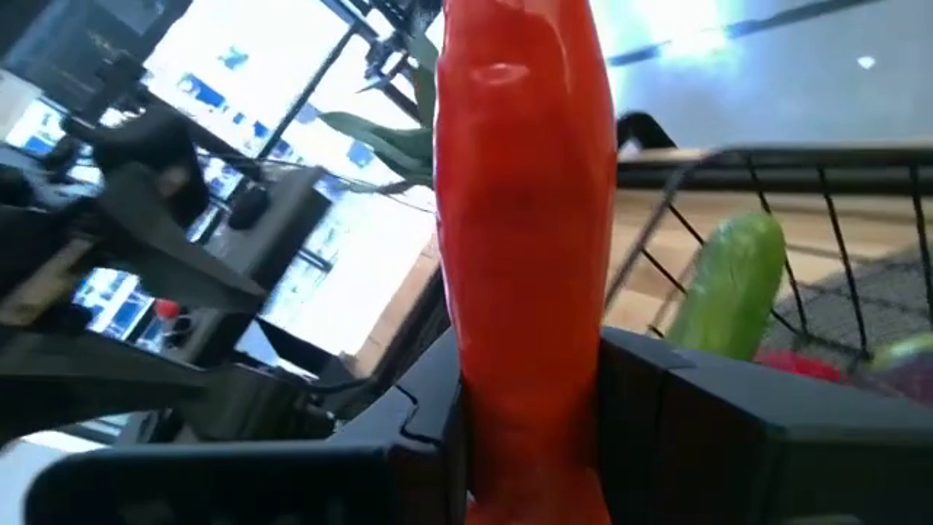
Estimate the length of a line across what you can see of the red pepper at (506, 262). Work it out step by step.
Physical size: about 2.7 cm
Endpoints: (442, 262), (608, 262)
Apparent size = 608 - 442 = 166 px
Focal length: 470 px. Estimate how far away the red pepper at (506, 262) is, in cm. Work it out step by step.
Distance from the camera = focal length * physical size / apparent size = 470 * 2.7 / 166 = 7.6 cm
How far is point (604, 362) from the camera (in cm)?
8.0
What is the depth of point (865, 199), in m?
0.28
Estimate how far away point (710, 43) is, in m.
1.93
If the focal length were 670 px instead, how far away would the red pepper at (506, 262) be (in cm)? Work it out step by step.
Distance from the camera = focal length * physical size / apparent size = 670 * 2.7 / 166 = 10.9 cm
